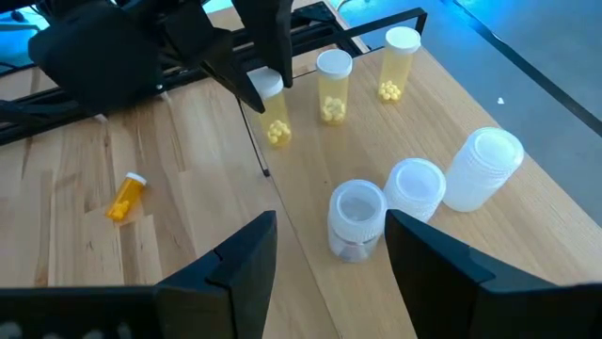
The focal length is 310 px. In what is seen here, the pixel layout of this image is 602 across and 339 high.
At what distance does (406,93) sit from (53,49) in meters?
0.258

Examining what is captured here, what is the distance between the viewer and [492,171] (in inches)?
7.01

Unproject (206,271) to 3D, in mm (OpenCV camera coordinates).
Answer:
(-21, 21, 64)

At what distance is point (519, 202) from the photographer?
0.227 meters

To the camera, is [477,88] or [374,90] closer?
[374,90]

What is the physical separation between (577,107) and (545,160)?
40.5 cm

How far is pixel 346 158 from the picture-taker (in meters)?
0.254

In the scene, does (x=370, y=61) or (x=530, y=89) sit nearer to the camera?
(x=370, y=61)

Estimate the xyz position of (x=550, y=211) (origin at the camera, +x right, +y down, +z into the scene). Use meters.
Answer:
(0.180, 0.030, 0.222)

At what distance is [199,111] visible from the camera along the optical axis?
488 mm

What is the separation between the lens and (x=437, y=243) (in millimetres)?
77

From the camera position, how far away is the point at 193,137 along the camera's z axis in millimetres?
462

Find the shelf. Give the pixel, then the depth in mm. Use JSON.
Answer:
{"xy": [310, 202], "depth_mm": 235}

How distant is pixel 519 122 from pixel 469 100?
148.9 cm

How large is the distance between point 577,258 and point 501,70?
180.3 cm

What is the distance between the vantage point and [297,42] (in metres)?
0.548

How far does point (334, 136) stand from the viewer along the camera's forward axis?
0.267 meters

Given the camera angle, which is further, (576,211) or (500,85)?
(500,85)
